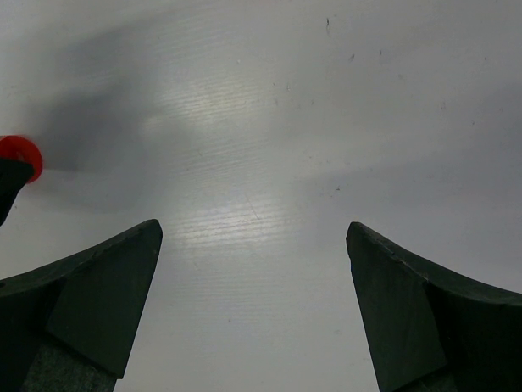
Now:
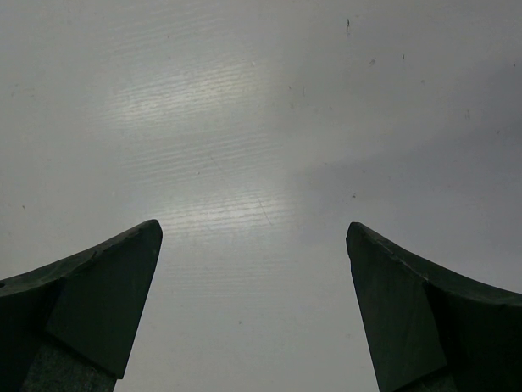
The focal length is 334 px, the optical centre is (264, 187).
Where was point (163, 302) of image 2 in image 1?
[154, 301]
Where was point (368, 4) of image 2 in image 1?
[346, 4]
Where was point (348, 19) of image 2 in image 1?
[328, 18]
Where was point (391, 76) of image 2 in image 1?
[370, 71]
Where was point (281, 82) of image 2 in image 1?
[266, 79]
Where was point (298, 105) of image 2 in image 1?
[283, 101]
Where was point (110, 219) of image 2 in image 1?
[101, 217]
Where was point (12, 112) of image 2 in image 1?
[8, 113]
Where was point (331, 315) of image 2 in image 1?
[320, 311]
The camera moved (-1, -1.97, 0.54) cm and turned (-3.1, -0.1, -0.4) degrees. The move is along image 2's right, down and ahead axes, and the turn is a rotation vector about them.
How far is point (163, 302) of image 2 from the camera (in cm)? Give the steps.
Match in image 1: (154, 301)
Lens distortion: small
Without the rotation = (154, 301) rotated by (3.1, 0.1, 0.4) degrees = (156, 280)
Disparity in y = 280 - 302 = -22 px
Pixels from centre = 280 - 187 = 93 px
Depth = (focal length · move down - pixels from centre · move ahead) / disparity = (334 · (-1.97) - 93 · 0.54) / (-22) = (-657.98 - 50.22) / (-22) = -708.2 / (-22) = 32.2 cm
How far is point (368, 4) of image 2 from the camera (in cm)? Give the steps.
Match in image 1: (346, 4)
Lens distortion: small
Without the rotation = (346, 4) rotated by (3.1, 0.1, 0.4) degrees = (351, -20)
Disparity in y = -20 - 4 = -24 px
Pixels from centre = -20 - 187 = -207 px
Depth = (focal length · move down - pixels from centre · move ahead) / disparity = (334 · (-1.97) - (-207) · 0.54) / (-24) = (-657.98 - (-111.78)) / (-24) = -546.2 / (-24) = 22.8 cm
